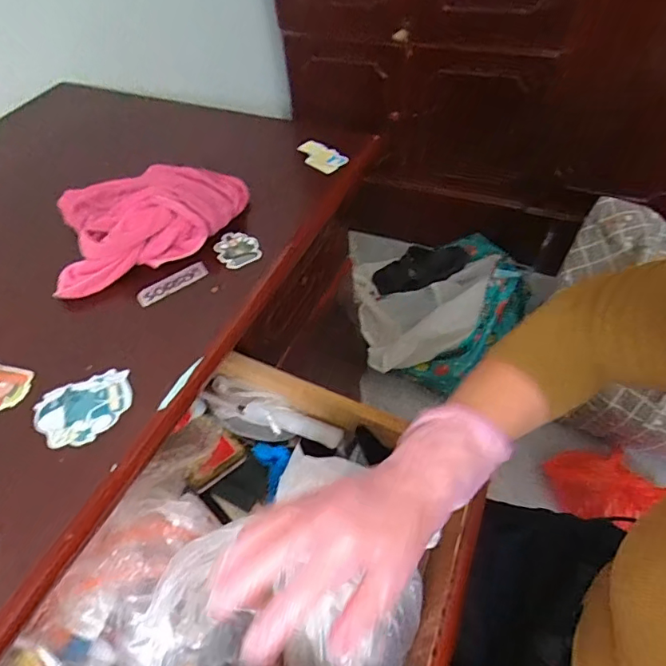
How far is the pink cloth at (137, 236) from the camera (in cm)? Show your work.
Endpoints: (53, 295), (246, 185)
True span ≈ 25.2 cm
Apparent span = √((246 - 53)² + (295 - 185)²) = 222 px
Focal length ≈ 500 px
Depth = focal length × true span / apparent span = 500 × 25.2 / 222 = 56.8 cm
